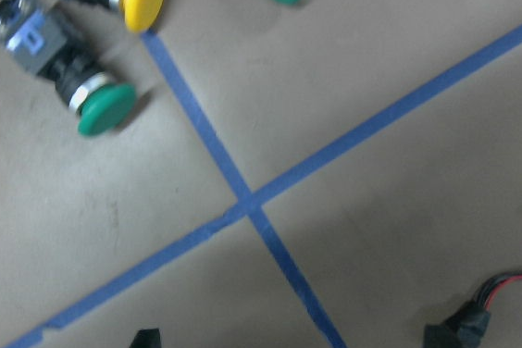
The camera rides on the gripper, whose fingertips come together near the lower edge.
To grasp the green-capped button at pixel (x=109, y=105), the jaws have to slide left.
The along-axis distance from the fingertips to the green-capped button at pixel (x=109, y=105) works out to 8 cm.
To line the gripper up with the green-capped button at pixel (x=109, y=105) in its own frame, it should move 9 cm left and 9 cm up.
